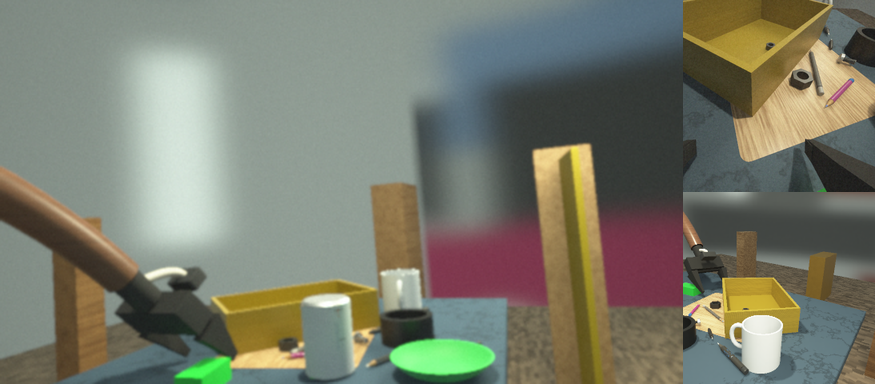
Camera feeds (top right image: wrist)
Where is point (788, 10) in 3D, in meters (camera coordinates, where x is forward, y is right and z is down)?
(0.320, 0.024, -0.238)

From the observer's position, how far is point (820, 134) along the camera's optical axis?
15.2 cm

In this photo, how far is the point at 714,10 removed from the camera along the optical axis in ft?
0.733

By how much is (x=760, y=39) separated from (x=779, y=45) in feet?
0.594

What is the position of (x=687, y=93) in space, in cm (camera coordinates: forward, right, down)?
(15.3, -13.5, -0.4)

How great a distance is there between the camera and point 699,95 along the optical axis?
15.5 centimetres

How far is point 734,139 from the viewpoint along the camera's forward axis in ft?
0.418

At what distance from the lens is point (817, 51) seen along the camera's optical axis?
0.290 m

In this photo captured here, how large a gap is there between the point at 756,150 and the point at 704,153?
55 millimetres

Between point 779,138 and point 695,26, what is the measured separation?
256 millimetres

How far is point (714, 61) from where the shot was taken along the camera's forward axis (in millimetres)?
108

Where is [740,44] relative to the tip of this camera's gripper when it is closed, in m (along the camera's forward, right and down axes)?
(0.141, -0.062, -0.169)

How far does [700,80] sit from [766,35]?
212mm

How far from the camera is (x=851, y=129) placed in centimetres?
16.6

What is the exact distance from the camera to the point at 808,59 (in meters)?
0.259

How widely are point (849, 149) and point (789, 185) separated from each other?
85 mm

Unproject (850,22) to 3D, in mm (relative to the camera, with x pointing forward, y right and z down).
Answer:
(470, 268, -281)

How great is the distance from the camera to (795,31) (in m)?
0.156

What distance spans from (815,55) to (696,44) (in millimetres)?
240
